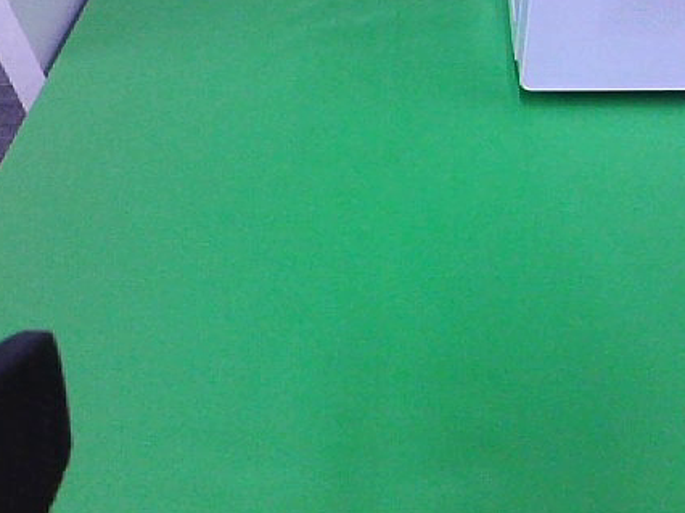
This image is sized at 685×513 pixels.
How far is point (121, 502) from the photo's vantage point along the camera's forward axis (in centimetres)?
39.1

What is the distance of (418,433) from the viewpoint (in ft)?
1.298

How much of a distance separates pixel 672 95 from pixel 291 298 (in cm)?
29.5

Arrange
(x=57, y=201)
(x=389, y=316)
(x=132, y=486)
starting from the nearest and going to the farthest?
1. (x=132, y=486)
2. (x=389, y=316)
3. (x=57, y=201)

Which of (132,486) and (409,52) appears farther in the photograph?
(409,52)

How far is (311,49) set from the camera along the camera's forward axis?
0.598 m

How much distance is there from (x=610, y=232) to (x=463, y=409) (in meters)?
0.143

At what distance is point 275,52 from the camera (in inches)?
23.59

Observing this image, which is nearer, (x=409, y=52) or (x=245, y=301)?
(x=245, y=301)

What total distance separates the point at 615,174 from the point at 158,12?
391mm

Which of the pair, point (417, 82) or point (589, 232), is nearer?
point (589, 232)

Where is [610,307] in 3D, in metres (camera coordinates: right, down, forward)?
(0.145, 0.028, 0.427)

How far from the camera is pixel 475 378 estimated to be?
1.345 ft

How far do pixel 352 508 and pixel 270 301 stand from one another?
126 mm

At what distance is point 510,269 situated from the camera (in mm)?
450

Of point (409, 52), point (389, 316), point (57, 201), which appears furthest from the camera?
point (409, 52)

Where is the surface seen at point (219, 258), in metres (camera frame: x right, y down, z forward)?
(-0.073, 0.001, 0.476)

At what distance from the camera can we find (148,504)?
0.389 metres

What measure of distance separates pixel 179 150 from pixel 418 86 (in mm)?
173

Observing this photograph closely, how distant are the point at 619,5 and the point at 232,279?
288mm

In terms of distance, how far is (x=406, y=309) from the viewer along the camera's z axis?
0.440 metres

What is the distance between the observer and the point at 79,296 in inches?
18.48

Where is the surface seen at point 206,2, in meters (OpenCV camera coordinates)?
(-0.113, -0.211, 0.651)
